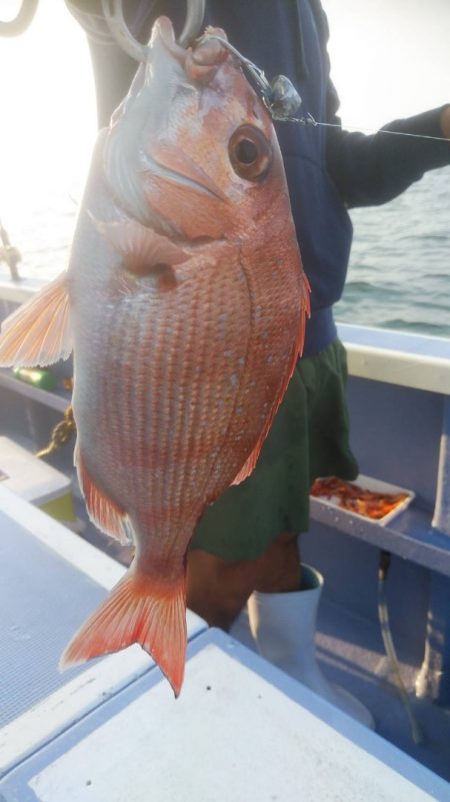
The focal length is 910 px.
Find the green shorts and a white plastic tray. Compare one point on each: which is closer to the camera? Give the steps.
Green shorts: pixel (286, 463), depth ≈ 174.2 cm
White plastic tray: pixel (374, 489), depth ≈ 233.9 cm
Depths: 174.2 < 233.9
Closer to the camera: green shorts
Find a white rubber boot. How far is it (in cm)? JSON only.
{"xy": [297, 639], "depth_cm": 197.8}
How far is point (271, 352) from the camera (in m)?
1.179
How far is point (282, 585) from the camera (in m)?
1.956
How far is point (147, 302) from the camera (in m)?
1.160
